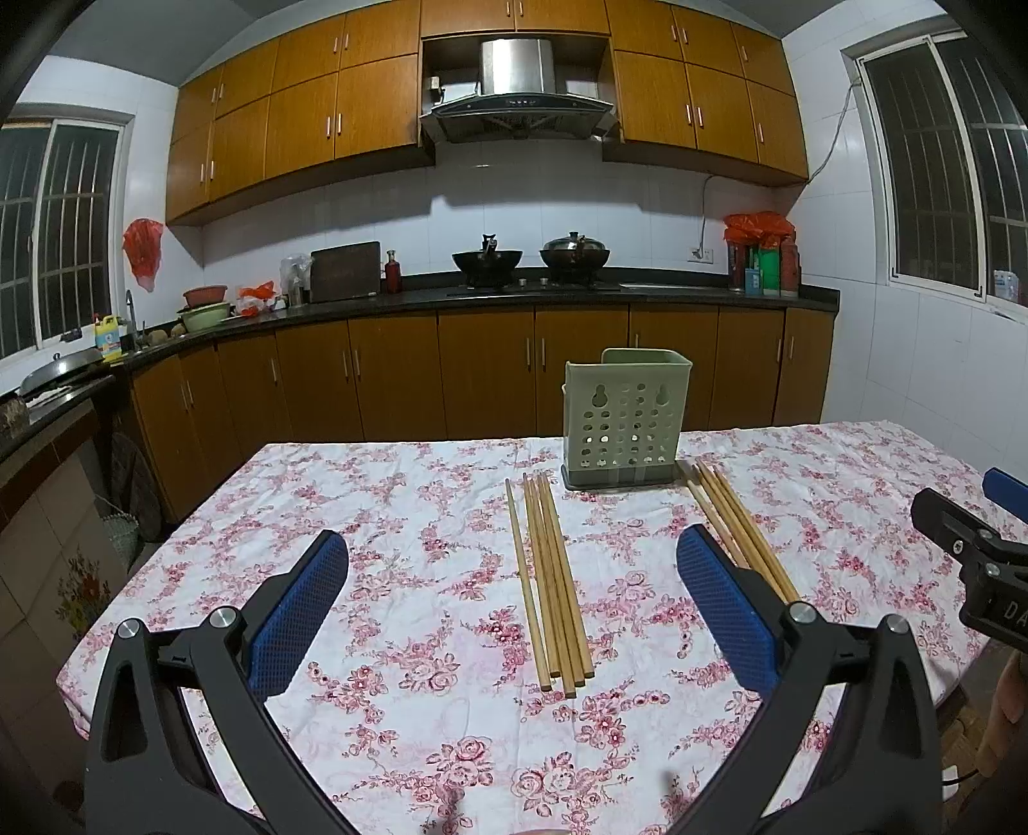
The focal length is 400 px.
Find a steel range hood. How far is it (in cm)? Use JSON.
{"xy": [519, 103], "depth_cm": 130.6}
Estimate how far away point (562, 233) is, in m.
1.921
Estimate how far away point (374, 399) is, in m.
1.624
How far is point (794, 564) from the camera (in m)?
0.279
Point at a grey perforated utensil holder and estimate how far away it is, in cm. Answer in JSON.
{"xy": [622, 404], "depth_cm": 39.9}
